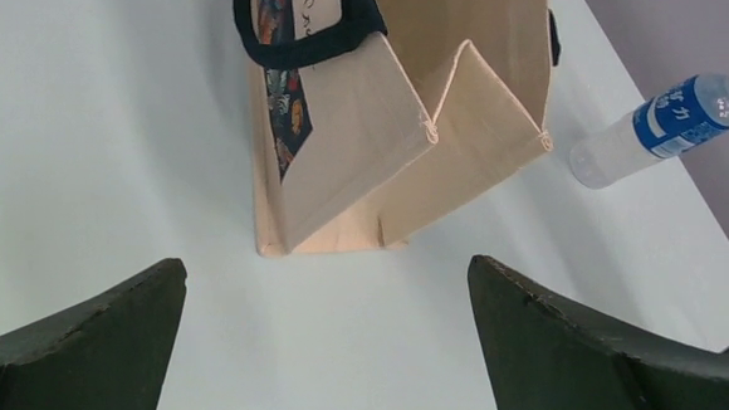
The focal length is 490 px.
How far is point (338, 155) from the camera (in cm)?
30.8
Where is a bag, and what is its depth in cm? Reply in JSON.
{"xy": [390, 122], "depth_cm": 25.4}
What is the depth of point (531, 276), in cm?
53.3
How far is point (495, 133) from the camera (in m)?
0.281
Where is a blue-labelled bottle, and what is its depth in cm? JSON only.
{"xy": [685, 116], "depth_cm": 47.0}
